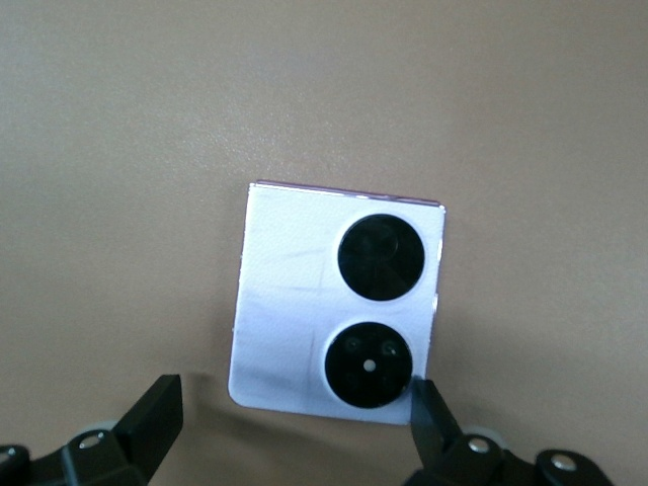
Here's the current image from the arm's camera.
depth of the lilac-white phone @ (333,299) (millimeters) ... 148
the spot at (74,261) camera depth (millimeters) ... 165
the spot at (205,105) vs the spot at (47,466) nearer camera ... spot at (47,466)
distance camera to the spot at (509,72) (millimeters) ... 164
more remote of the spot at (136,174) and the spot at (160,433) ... spot at (136,174)
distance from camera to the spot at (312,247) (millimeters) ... 149
